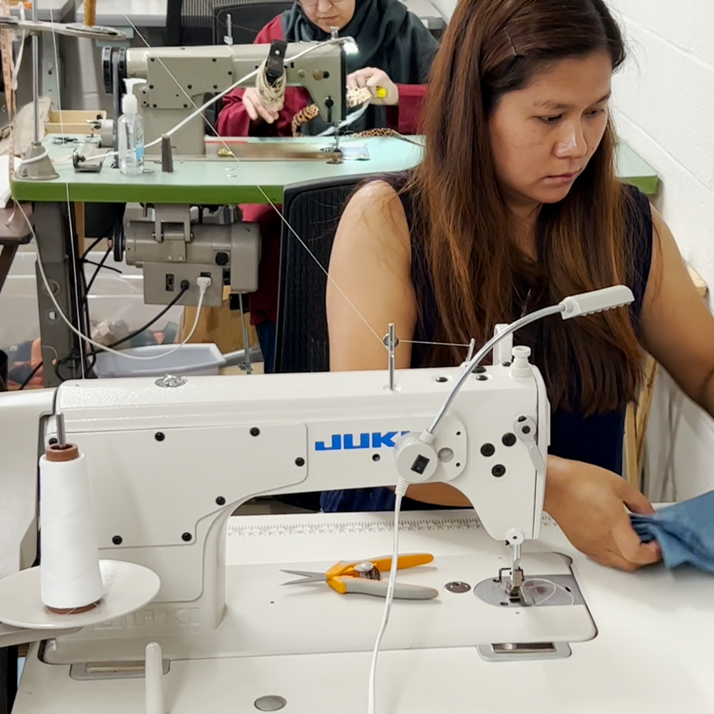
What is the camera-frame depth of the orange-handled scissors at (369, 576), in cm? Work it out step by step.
Edges: (282, 570), (437, 595)
Actual size across the line of sight: about 15.2 cm
Apparent size = sqrt((437 - 282)^2 + (595 - 570)^2) = 157 px
Focal length: about 1230 px
Depth = focal length * actual size / apparent size = 1230 * 15.2 / 157 = 119.1 cm
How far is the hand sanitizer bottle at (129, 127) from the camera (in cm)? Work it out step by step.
Edges: (129, 79), (131, 175)
Actual size across the line of sight: about 20.7 cm
Apparent size = sqrt((131 - 129)^2 + (175 - 79)^2) = 96 px
Depth = focal length * actual size / apparent size = 1230 * 20.7 / 96 = 265.2 cm
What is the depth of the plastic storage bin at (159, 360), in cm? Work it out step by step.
Edges: (95, 362), (224, 358)
Actual size across the line of sight: about 30.9 cm
Apparent size = sqrt((224 - 95)^2 + (362 - 358)^2) = 129 px
Depth = focal length * actual size / apparent size = 1230 * 30.9 / 129 = 294.6 cm
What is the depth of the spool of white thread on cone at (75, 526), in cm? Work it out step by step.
Edges: (59, 413), (63, 614)
Actual size across the line of sight: about 15.4 cm
Apparent size = sqrt((63 - 59)^2 + (614 - 413)^2) = 201 px
Depth = focal length * actual size / apparent size = 1230 * 15.4 / 201 = 94.2 cm
